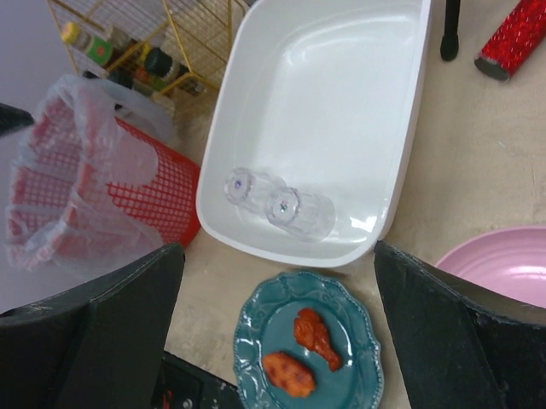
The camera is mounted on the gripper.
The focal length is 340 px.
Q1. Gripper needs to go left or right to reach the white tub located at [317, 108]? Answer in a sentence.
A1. To grasp the white tub, the jaws have to slide right.

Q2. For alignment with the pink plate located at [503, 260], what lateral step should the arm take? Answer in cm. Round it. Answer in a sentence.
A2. Measured left/right from the fingertips, the pink plate sits 21 centimeters to the right.

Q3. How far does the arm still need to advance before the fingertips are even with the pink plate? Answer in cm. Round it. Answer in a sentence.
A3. In the gripper's forward direction, the gap from the tips to the pink plate measures 8 centimeters.

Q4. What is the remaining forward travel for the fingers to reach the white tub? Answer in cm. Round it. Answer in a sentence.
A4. Moving straight along its axis, the tool tip reaches the level of the white tub after 33 centimeters.

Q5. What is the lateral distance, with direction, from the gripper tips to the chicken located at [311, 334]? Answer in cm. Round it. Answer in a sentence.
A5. Relative to the jaws, the side-to-side position of the chicken located at [311, 334] is 4 centimeters to the right.

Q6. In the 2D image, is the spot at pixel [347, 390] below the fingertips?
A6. Yes.

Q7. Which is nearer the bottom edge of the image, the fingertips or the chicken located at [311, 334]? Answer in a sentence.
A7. The chicken located at [311, 334] is closer to the bottom edge than the fingertips.

